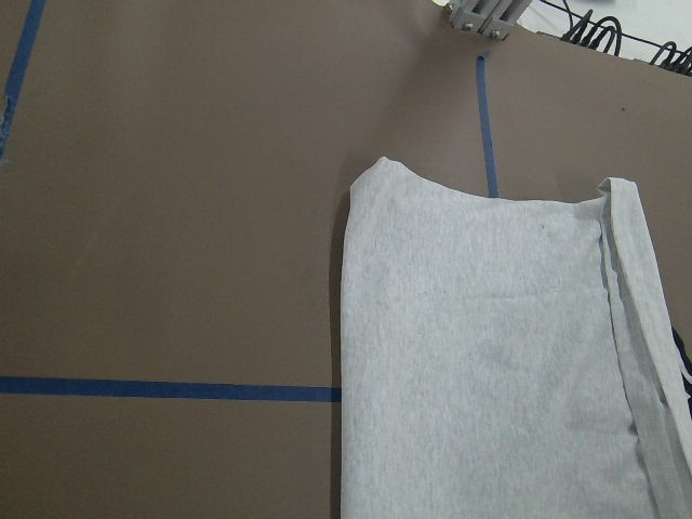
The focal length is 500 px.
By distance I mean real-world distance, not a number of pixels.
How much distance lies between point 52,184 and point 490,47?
0.436 meters

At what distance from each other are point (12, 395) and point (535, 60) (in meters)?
0.561

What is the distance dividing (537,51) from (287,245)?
37.6 centimetres

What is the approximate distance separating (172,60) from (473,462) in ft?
1.293

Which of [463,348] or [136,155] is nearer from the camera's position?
[136,155]

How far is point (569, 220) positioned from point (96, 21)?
1.467 feet

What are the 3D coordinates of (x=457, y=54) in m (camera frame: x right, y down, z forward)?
(0.113, -0.212, 0.513)

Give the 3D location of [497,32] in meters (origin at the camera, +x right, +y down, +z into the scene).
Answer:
(0.158, -0.240, 0.524)

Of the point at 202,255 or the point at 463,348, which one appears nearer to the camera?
the point at 202,255

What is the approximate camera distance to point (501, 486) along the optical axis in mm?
369

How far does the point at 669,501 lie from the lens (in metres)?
0.404

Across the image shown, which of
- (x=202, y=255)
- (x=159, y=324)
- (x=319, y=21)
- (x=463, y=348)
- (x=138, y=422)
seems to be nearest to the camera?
(x=138, y=422)

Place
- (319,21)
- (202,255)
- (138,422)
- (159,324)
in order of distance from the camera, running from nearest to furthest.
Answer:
(138,422), (159,324), (202,255), (319,21)

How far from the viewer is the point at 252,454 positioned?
1.078ft

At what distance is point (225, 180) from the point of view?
38.9 cm

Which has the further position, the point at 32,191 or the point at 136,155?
the point at 136,155

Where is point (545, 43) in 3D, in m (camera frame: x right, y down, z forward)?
(0.222, -0.244, 0.560)

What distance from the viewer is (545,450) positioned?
1.280 feet

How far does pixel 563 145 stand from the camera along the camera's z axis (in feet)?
1.689

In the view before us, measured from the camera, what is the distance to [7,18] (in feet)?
1.250

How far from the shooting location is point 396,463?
13.84 inches

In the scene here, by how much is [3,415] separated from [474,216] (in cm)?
37.5

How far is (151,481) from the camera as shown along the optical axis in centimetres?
30.6
